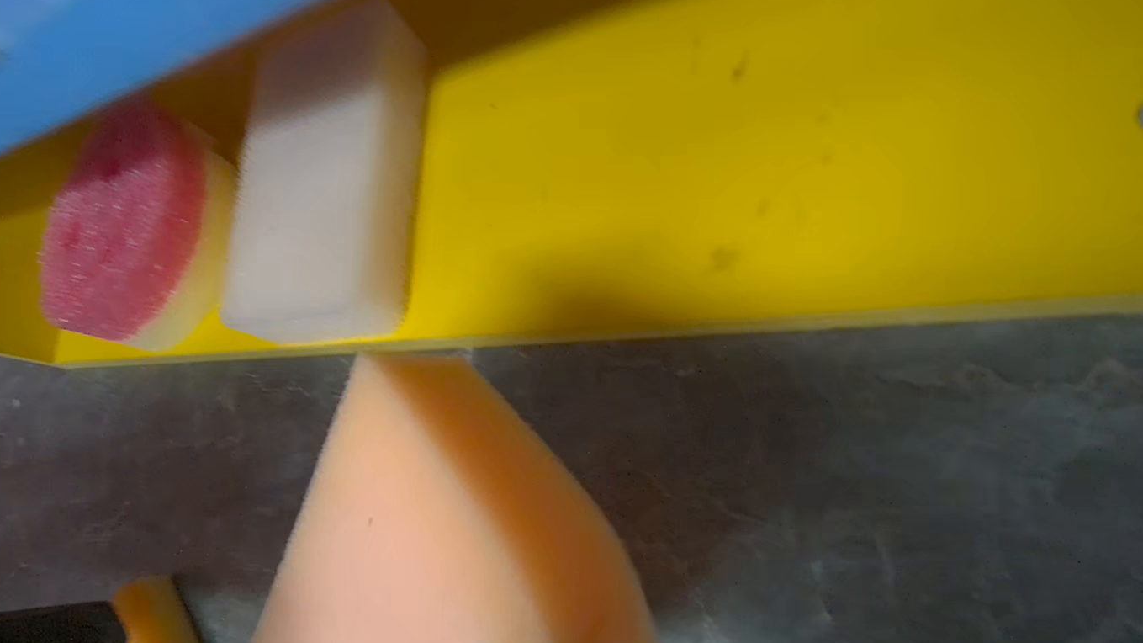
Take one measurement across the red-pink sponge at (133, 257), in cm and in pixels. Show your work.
Actual size ≈ 9.6 cm
Endpoints: (113, 341), (168, 114)
Apparent size = √((168 − 113)² + (341 − 114)²) = 234 px
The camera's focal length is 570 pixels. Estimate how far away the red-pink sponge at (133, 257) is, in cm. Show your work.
Distance = focal length × actual size / apparent size = 570 × 9.6 / 234 = 23.4 cm
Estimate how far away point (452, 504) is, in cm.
9.4
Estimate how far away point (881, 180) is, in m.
0.14
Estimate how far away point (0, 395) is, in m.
0.38
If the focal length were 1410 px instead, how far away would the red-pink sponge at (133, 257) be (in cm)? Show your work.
Distance = focal length × actual size / apparent size = 1410 × 9.6 / 234 = 57.8 cm
